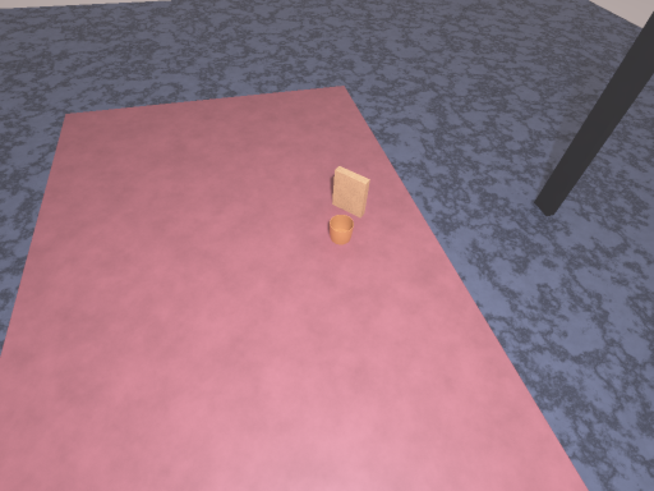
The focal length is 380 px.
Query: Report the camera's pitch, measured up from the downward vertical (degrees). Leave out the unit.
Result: 40
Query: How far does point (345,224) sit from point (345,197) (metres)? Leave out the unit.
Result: 0.07
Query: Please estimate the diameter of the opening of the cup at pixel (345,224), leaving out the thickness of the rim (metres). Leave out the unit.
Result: 0.05
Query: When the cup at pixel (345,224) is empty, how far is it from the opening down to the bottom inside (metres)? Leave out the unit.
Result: 0.04
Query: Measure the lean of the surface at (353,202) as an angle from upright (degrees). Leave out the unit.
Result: 0
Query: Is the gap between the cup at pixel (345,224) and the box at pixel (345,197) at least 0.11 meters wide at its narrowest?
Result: Nope.
